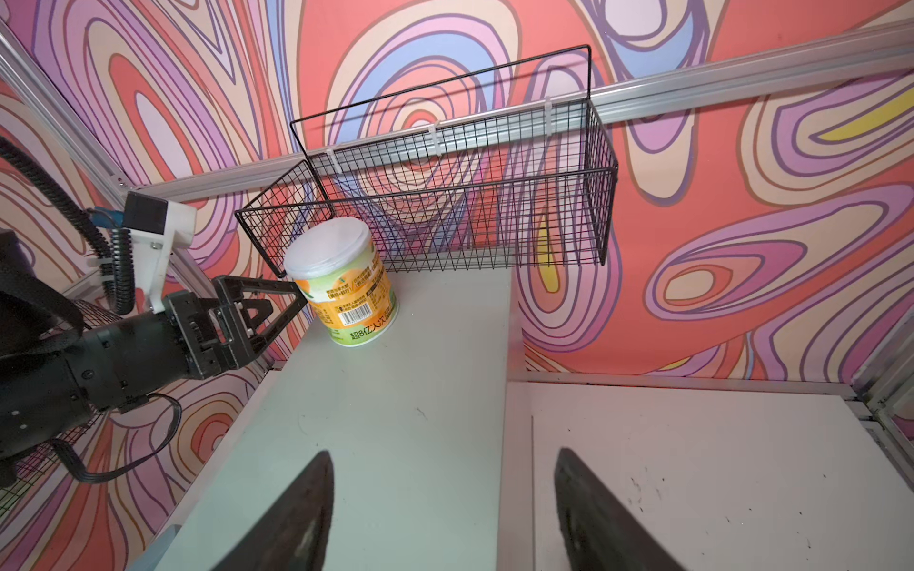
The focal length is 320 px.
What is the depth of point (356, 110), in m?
0.449
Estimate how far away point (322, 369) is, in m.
0.290
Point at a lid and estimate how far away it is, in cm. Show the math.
Pixel: (328, 244)
Edges: (285, 268), (367, 226)
Size in the image = sqrt((367 - 285)^2 + (268 - 226)^2) = 92 px
Physical size ≈ 7.4 cm
Distance = focal length * physical size / size in the image = 320 * 7.4 / 92 = 25.7 cm
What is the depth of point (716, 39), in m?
0.320
